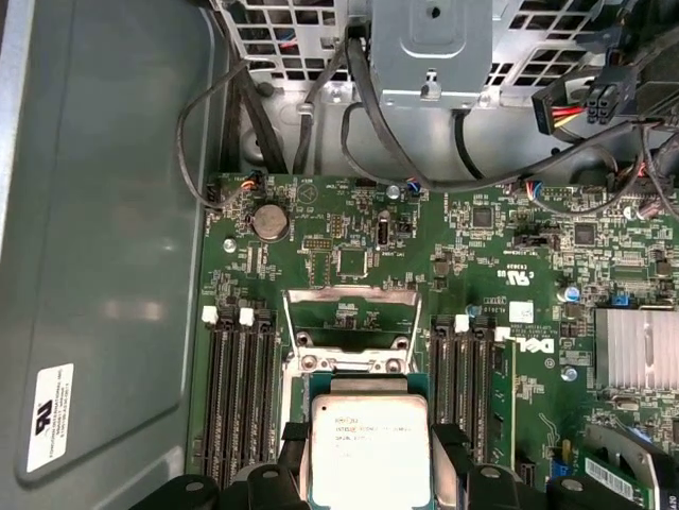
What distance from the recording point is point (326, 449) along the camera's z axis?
0.482 ft

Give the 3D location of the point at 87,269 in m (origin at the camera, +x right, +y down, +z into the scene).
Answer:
(-0.089, 0.003, 0.147)

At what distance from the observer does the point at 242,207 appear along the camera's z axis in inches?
9.82

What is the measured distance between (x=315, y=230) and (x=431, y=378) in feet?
0.348

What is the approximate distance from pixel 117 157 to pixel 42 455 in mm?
106

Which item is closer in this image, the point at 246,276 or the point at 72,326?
the point at 72,326

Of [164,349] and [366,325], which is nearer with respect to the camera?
[164,349]

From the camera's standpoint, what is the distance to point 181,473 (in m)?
0.235

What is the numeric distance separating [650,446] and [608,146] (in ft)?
0.541

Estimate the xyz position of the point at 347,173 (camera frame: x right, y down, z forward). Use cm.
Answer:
(0.5, -5.5, 26.4)

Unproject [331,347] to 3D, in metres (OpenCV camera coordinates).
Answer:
(-0.004, 0.047, 0.226)

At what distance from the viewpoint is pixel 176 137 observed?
21.2 cm

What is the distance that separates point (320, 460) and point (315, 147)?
18.7 centimetres

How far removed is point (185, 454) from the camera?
0.778ft

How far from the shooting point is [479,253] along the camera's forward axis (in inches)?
9.46

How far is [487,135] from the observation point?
0.851 ft

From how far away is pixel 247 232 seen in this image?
0.813 feet

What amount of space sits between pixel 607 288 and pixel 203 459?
0.807 feet

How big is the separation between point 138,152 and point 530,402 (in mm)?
234

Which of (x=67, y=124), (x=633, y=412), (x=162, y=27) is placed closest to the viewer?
(x=67, y=124)

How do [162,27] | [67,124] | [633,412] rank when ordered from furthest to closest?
[633,412]
[162,27]
[67,124]

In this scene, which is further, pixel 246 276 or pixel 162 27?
pixel 246 276

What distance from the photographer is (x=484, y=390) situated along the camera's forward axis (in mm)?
228
